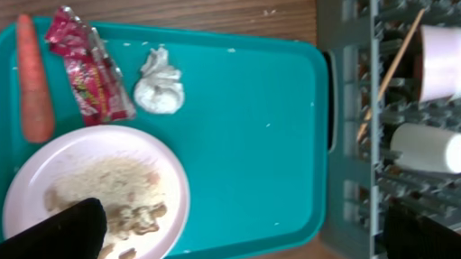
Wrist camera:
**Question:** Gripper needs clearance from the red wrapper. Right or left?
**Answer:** right

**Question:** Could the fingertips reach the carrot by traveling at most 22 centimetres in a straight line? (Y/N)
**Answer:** N

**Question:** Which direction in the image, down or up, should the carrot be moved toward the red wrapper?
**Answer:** up

